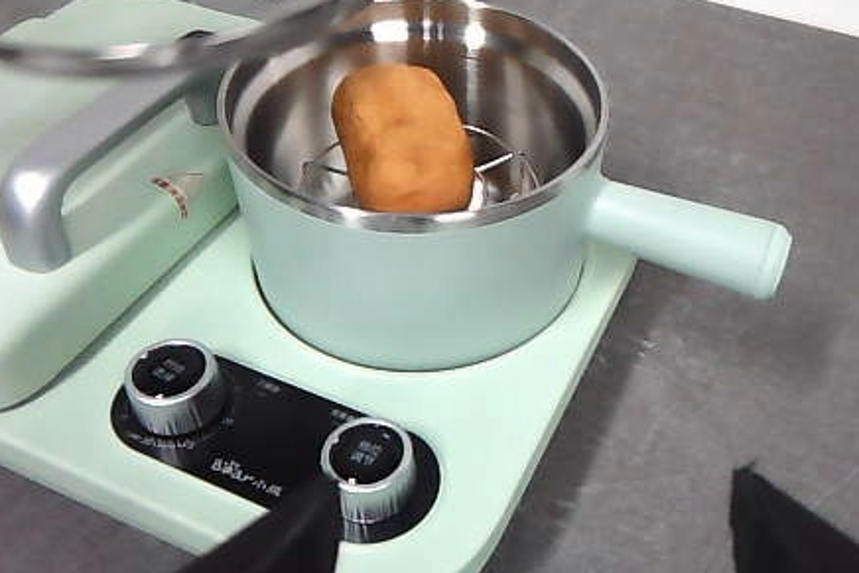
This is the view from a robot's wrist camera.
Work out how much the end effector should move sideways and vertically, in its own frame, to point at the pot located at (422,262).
43 mm left and 40 mm down
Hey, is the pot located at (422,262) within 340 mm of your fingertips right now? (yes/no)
Yes
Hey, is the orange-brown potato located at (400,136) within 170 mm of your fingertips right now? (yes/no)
No
